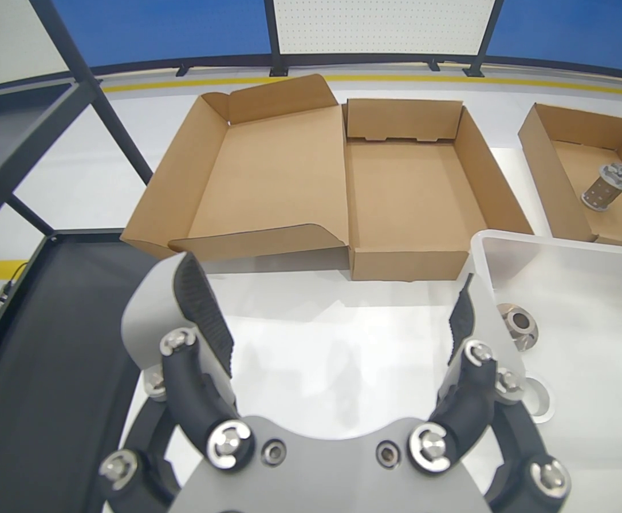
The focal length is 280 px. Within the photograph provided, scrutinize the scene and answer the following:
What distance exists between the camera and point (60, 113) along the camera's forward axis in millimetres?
354

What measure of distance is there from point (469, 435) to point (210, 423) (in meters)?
0.066

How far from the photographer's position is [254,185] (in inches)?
15.71

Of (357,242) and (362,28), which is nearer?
(357,242)

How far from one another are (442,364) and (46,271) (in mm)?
826

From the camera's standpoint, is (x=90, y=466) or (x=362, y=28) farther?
(x=362, y=28)

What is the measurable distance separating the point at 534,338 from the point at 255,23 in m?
2.119

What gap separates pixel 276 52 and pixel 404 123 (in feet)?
5.607

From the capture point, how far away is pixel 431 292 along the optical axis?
1.107 feet

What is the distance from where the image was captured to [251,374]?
11.78 inches

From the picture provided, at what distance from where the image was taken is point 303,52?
1760mm

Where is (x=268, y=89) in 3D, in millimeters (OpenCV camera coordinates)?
(-70, -273, 448)

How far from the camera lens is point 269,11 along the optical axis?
1.595 metres

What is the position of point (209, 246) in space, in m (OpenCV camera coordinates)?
(-0.109, -0.011, 0.297)

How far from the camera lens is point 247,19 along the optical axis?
1.628 meters

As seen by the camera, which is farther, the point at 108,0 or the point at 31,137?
the point at 108,0

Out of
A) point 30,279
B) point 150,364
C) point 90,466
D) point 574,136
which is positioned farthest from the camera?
point 30,279

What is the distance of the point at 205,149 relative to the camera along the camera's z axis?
1.426ft

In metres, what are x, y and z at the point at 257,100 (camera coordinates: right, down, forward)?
(-0.090, -0.261, 0.459)

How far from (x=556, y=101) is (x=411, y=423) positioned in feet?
7.139

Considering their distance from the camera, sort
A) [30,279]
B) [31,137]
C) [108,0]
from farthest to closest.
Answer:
[108,0] > [30,279] > [31,137]

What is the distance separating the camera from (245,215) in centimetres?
37.1

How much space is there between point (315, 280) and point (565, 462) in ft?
1.046
